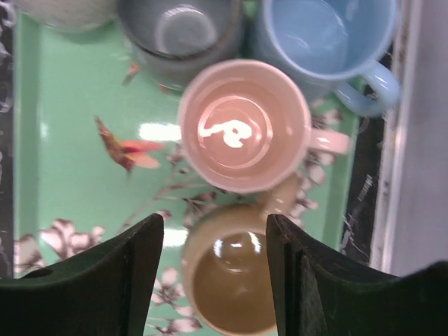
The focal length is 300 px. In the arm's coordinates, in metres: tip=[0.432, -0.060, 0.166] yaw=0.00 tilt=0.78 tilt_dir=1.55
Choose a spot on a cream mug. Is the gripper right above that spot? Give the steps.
Cream mug: at (244, 115)
Going straight down, the gripper lands at: (214, 188)
Offset right in the image ≈ 0.027 m
Offset up in the image ≈ 0.068 m
Image right, in the arm's axes = (cos(yaw), sin(yaw)) = (cos(0.00), sin(0.00)) = (1.000, 0.000)
Image up, in the arm's axes = (-sin(yaw), cos(yaw)) = (0.000, 1.000)
Move = offset right × image right + offset up × image up = 0.027 × (1.000, 0.000) + 0.068 × (0.000, 1.000) = (0.027, 0.068) m
New position = tip + move = (0.432, -0.060) + (0.027, 0.068) = (0.459, 0.008) m
Length of the move = √(0.027² + 0.068²) = 0.073 m
Lined up (within 0.02 m)? 0.073 ≥ 0.02, so no
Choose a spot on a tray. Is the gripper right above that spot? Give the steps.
Tray: at (77, 198)
Going straight down, the gripper lands at: (214, 188)
Offset right in the image ≈ -0.133 m
Offset up in the image ≈ -0.010 m
Image right, in the arm's axes = (cos(yaw), sin(yaw)) = (cos(0.00), sin(0.00)) = (1.000, 0.000)
Image up, in the arm's axes = (-sin(yaw), cos(yaw)) = (0.000, 1.000)
Move = offset right × image right + offset up × image up = -0.133 × (1.000, 0.000) + (-0.010) × (0.000, 1.000) = (-0.133, -0.010) m
New position = tip + move = (0.432, -0.060) + (-0.133, -0.010) = (0.299, -0.070) m
Length of the move = √((-0.133)² + (-0.010)²) = 0.133 m
Lined up (within 0.02 m)? 0.133 ≥ 0.02, so no
